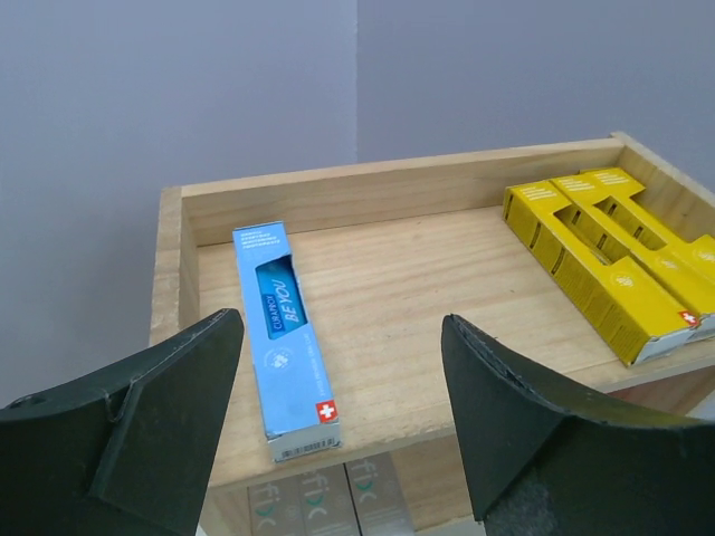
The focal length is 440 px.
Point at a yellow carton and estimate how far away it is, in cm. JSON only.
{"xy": [631, 312], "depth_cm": 26.5}
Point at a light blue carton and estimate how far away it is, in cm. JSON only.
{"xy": [302, 423], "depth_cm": 20.5}
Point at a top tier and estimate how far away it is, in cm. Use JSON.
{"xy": [403, 245], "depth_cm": 35.4}
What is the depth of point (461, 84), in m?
0.53
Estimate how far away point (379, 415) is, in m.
0.25
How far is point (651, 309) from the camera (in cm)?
26.5
